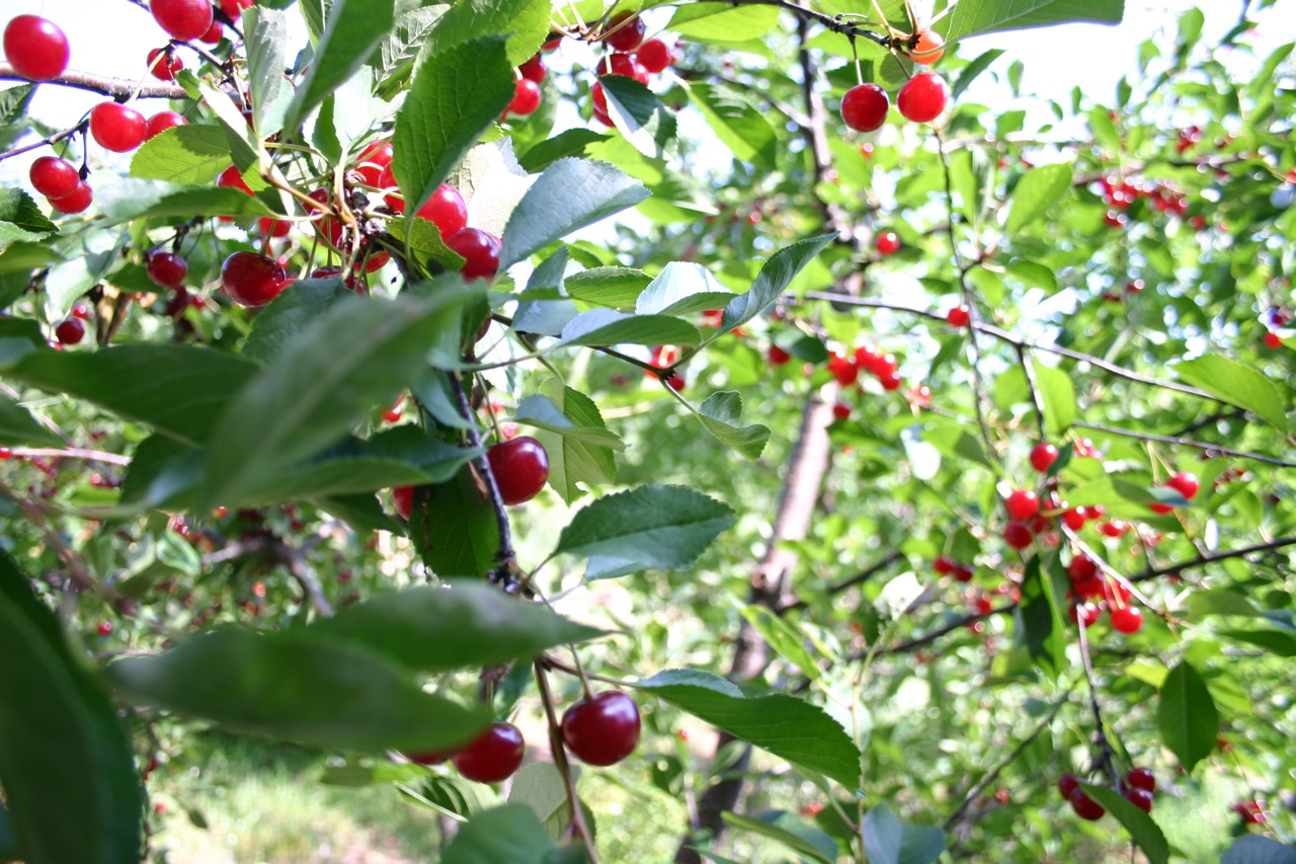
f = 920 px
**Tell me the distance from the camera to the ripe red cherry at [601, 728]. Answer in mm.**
245 mm

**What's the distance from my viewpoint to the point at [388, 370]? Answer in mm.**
148 mm

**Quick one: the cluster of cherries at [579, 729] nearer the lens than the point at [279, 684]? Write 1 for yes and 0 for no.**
0

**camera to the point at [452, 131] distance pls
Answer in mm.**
238 mm

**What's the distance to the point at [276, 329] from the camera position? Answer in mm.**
242 mm

